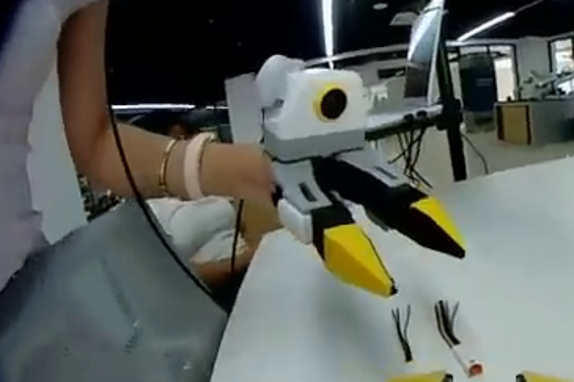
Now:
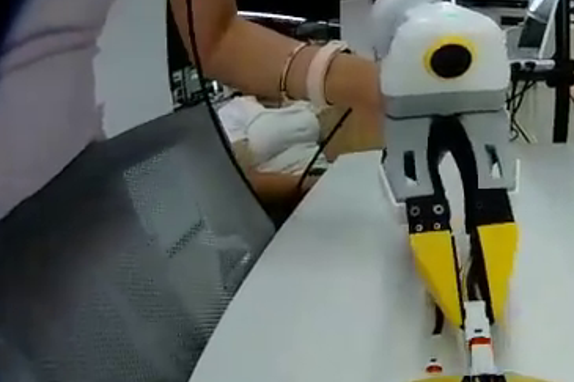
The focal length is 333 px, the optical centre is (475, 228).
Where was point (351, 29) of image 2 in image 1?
[237, 109]
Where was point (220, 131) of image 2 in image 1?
[153, 223]
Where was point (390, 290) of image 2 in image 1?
[352, 343]
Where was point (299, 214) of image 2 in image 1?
[241, 298]
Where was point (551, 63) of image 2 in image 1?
[439, 108]
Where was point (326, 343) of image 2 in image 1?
out of view
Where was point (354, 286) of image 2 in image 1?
[317, 349]
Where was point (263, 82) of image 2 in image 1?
moved
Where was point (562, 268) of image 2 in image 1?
[498, 284]
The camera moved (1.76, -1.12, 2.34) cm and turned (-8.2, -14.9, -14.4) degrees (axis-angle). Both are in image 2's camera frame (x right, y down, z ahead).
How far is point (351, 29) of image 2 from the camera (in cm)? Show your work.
Match in image 1: (237, 109)
Lens distortion: too large to triangulate
Depth by eye: about 459.1 cm
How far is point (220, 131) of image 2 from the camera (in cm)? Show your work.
Match in image 1: (153, 223)
Lens distortion: too large to triangulate
Depth by eye: about 27.0 cm
